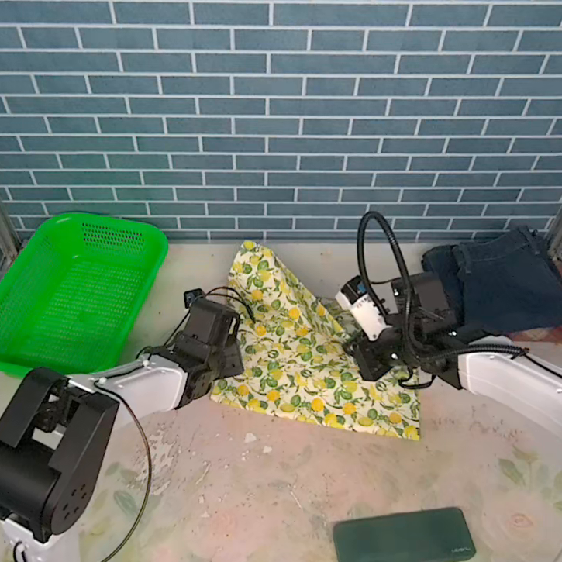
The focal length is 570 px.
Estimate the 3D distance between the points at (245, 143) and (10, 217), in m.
0.541
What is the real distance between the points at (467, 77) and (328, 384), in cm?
58.3
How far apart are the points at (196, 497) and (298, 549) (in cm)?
17.3
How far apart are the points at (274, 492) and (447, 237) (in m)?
0.710
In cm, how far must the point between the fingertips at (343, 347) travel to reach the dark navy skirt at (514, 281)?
39.9
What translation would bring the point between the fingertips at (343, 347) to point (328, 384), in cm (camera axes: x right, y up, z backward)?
-1.8, -7.1, -6.0
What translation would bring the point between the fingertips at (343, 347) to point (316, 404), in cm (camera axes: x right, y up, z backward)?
-4.0, -10.1, -4.4
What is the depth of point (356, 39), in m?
0.932
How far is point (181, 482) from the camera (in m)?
0.901
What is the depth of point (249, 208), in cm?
121.5
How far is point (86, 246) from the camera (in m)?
1.198
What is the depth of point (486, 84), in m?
0.997
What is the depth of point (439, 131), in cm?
106.6
